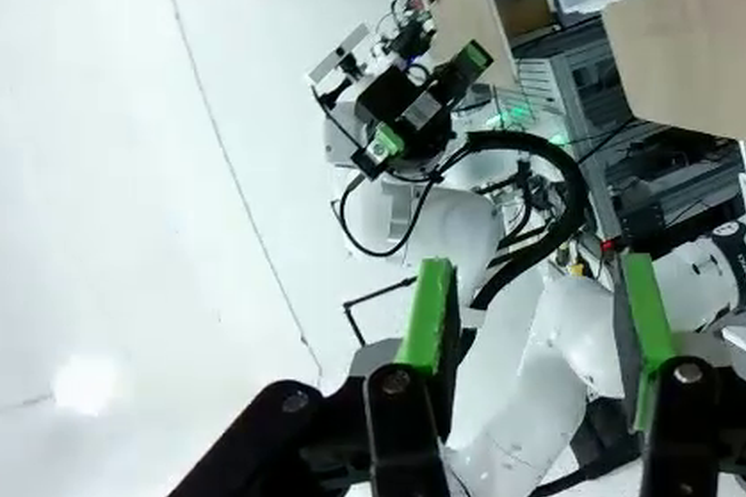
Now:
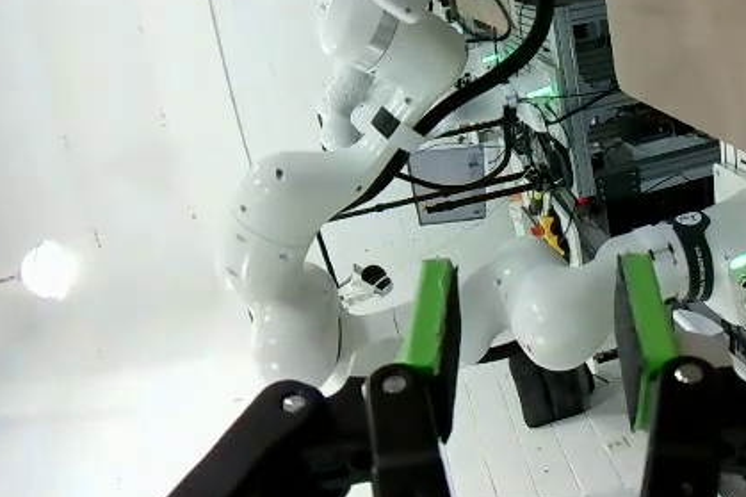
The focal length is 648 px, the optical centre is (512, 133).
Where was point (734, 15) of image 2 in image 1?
[738, 16]
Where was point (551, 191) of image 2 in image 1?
[576, 239]
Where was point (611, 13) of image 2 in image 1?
[615, 39]
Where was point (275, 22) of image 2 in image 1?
[274, 117]
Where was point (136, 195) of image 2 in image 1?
[160, 306]
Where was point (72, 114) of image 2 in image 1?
[85, 233]
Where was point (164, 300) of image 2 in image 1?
[203, 407]
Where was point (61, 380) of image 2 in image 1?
out of view
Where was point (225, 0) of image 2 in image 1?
[221, 102]
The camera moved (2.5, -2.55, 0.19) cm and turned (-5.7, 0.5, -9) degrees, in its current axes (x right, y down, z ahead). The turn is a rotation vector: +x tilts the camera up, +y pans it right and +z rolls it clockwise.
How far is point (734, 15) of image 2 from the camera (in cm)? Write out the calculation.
Same point in image 1: (738, 16)
Lens distortion: too large to triangulate
Estimated depth: about 61.2 cm
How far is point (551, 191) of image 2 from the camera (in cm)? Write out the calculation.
Same point in image 1: (576, 239)
Lens distortion: small
With the camera's turn undone = (576, 239) rotated by (5.7, -0.5, 9) degrees = (557, 182)
Disparity in y = 182 - 191 = -9 px, too small to triangulate
Estimated depth: about 207.7 cm
